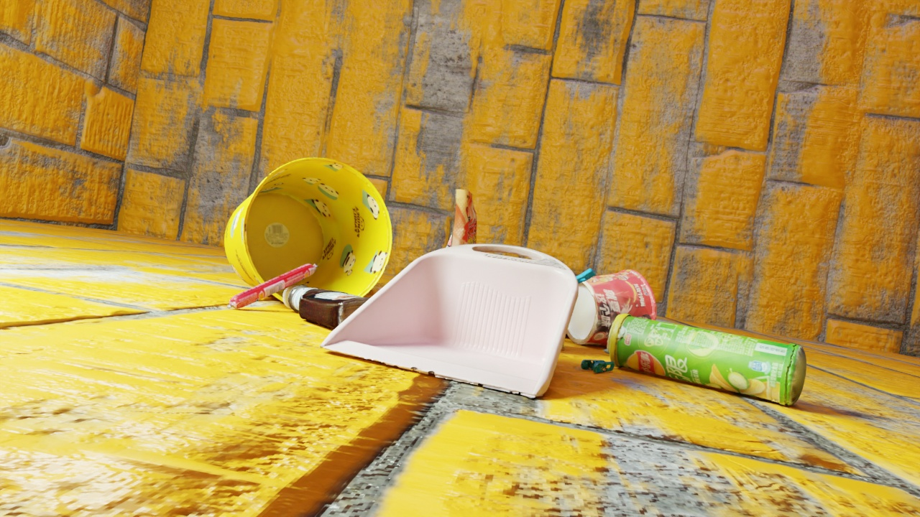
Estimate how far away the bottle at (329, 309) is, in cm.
87.2
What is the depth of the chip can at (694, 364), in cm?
80.3
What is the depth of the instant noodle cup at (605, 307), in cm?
110.2
